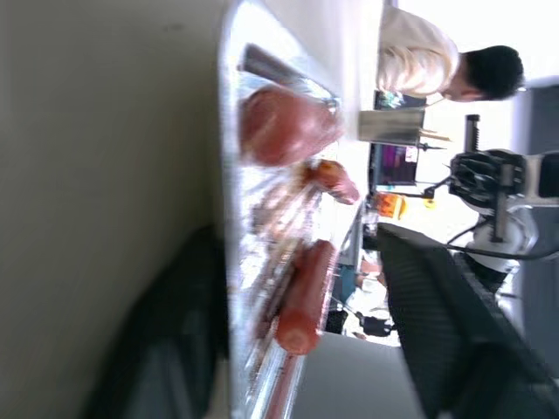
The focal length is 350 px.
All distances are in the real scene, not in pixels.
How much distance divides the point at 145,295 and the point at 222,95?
0.139 feet

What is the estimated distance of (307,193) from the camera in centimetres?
18.1

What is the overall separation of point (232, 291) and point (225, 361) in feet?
0.109

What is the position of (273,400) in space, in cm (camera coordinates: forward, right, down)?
(13.0, -0.2, 7.2)

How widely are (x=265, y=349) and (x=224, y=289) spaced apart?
58 millimetres

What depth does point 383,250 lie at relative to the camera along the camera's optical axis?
10.1 centimetres

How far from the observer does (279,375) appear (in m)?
0.135

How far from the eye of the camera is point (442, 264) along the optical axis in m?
0.073

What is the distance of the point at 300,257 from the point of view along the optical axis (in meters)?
0.164

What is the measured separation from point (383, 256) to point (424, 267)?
0.093 feet

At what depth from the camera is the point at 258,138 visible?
77mm

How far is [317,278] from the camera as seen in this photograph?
0.148 m

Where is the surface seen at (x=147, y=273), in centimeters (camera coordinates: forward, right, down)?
(7.1, -2.7, 1.3)

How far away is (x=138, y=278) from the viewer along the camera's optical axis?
7.0 centimetres

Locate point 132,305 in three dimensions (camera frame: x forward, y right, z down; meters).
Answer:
(0.067, -0.029, 0.019)

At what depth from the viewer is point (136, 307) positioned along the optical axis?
0.067 metres
